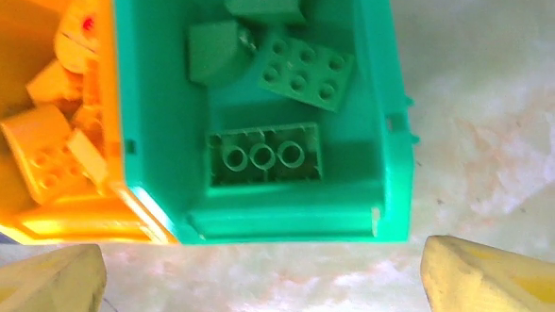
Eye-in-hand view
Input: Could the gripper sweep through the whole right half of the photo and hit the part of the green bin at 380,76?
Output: yes
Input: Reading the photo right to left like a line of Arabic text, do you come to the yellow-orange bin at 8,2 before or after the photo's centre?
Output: after
